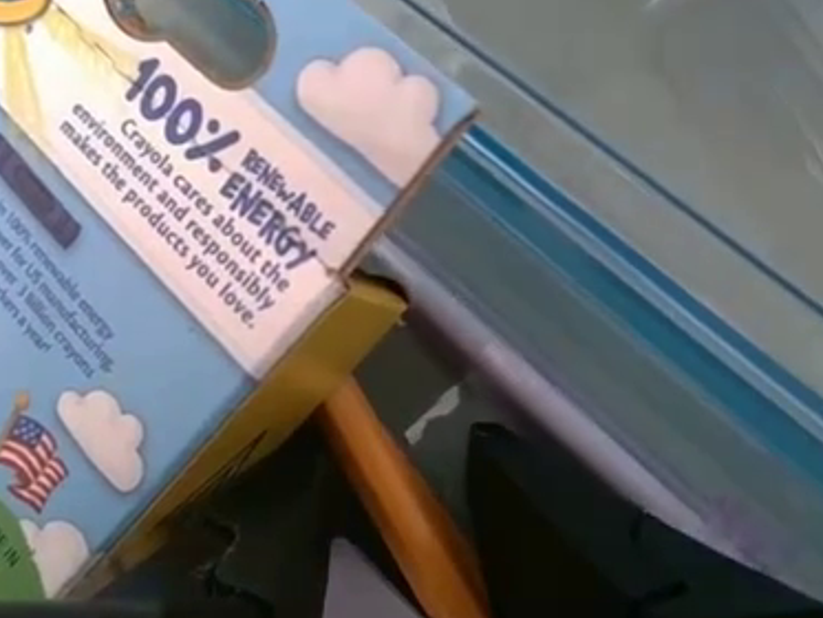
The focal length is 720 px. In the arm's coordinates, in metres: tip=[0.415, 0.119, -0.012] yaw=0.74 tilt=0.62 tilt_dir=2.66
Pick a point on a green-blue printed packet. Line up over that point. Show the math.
Green-blue printed packet: at (38, 237)
Spot straight below the gripper: (408, 450)
Offset right in the image ≈ -0.034 m
Offset up in the image ≈ 0.020 m
Image right, in the arm's axes = (cos(yaw), sin(yaw)) = (cos(0.74), sin(0.74)) = (0.738, 0.674)
Image up, in the arm's axes = (-sin(yaw), cos(yaw)) = (-0.674, 0.738)
Move = offset right × image right + offset up × image up = -0.034 × (0.738, 0.674) + 0.020 × (-0.674, 0.738) = (-0.039, -0.008) m
Target = tip + move = (0.415, 0.119) + (-0.039, -0.008) = (0.376, 0.111) m
Distance to move = √((-0.039)² + (-0.008)²) = 0.040 m
Lined up to begin with (within 0.02 m)? 0.040 ≥ 0.02, so no
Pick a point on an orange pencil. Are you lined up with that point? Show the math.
Orange pencil: at (400, 506)
Spot straight below the gripper: (408, 450)
Offset right in the image ≈ 0.002 m
Offset up in the image ≈ -0.008 m
Image right, in the arm's axes = (cos(yaw), sin(yaw)) = (cos(0.74), sin(0.74)) = (0.738, 0.674)
Image up, in the arm's axes = (-sin(yaw), cos(yaw)) = (-0.674, 0.738)
Move = offset right × image right + offset up × image up = 0.002 × (0.738, 0.674) + (-0.008) × (-0.674, 0.738) = (0.007, -0.005) m
Target = tip + move = (0.415, 0.119) + (0.007, -0.005) = (0.422, 0.114) m
Distance to move = √(0.007² + (-0.005)²) = 0.009 m
Lined up (within 0.02 m)? 0.009 < 0.02, so yes
